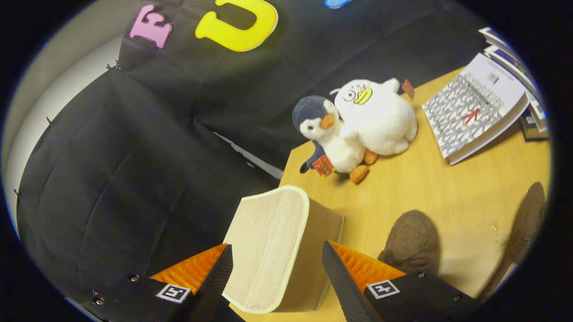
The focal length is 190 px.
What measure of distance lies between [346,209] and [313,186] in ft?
0.585

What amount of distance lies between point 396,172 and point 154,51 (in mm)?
1215

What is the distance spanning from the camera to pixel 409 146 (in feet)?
1.165

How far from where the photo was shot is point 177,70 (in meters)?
0.736

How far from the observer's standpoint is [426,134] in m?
0.328

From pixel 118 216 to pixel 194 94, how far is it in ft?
2.577

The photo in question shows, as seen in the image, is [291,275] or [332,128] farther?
[332,128]

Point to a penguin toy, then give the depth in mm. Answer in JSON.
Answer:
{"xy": [326, 140], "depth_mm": 404}

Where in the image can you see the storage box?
(271, 244)

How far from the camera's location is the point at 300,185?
644mm

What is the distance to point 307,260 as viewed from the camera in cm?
26.1

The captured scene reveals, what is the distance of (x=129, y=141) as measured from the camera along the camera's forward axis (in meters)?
0.720

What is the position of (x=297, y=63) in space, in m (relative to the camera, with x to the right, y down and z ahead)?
(0.043, -0.397, 0.589)

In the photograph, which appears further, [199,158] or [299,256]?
[199,158]

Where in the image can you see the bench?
[455,198]

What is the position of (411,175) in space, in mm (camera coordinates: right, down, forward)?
(249, 30, 316)

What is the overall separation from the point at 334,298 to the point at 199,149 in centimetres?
95.3

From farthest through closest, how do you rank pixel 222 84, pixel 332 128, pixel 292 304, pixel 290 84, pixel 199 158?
1. pixel 199 158
2. pixel 222 84
3. pixel 290 84
4. pixel 332 128
5. pixel 292 304

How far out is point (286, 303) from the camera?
0.655 feet

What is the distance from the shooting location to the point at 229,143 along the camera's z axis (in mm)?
1057
